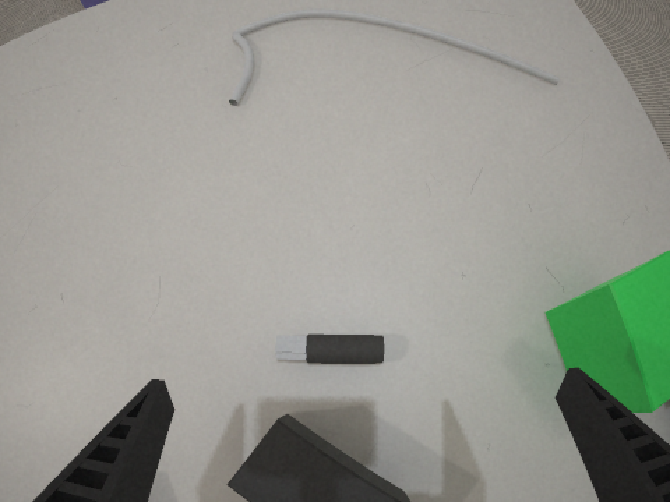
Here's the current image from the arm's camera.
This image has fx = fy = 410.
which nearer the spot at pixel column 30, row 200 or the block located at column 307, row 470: block located at column 307, row 470
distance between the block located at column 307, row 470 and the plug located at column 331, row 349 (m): 0.059
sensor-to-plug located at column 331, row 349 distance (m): 0.188
